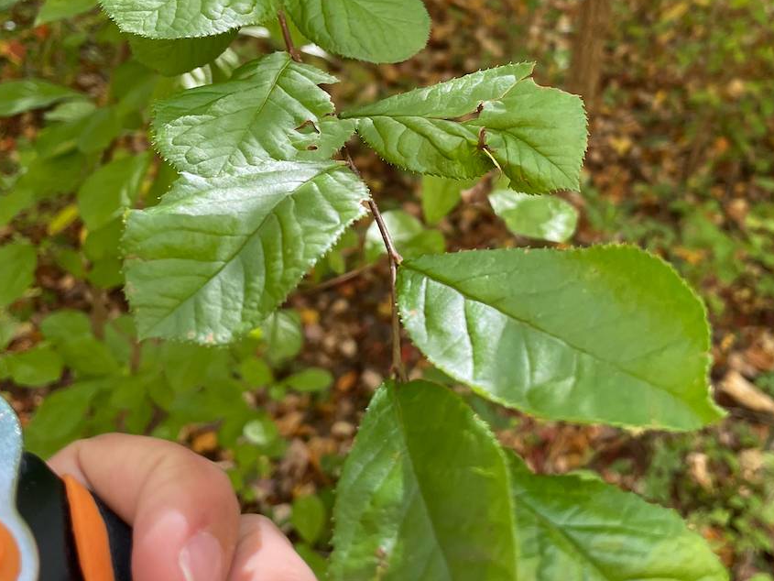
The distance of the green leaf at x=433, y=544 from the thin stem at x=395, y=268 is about 5.3 cm.
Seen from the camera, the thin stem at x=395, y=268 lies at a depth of 20.7 cm.
